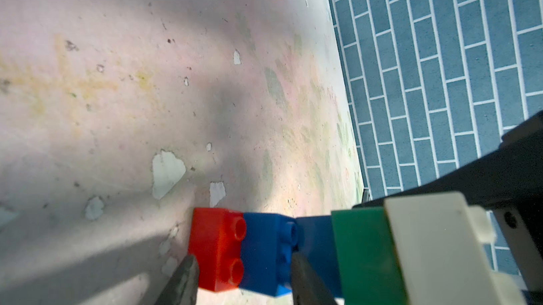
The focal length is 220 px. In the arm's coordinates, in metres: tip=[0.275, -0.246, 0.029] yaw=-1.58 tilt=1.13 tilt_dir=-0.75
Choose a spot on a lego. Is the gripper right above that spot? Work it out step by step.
Lego: pixel (363, 254)
Going straight down, the gripper lands at: (243, 256)
Error right in the picture ≈ 0.007 m
Error up in the picture ≈ 0.005 m
Picture right, in the arm's axes = (cos(yaw), sin(yaw)) = (cos(-1.58), sin(-1.58)) = (-0.009, -1.000)
Picture up, in the arm's axes = (-sin(yaw), cos(yaw)) = (1.000, -0.009)
Move = error right × picture right + error up × picture up = 0.007 × (-0.009, -1.000) + 0.005 × (1.000, -0.009) = (0.005, -0.007) m
Goal = tip + move = (0.275, -0.246) + (0.005, -0.007) = (0.280, -0.253) m
Length of the move = √(0.005² + (-0.007)²) = 0.009 m
Lined up (within 0.02 m)? 0.009 < 0.02, so yes
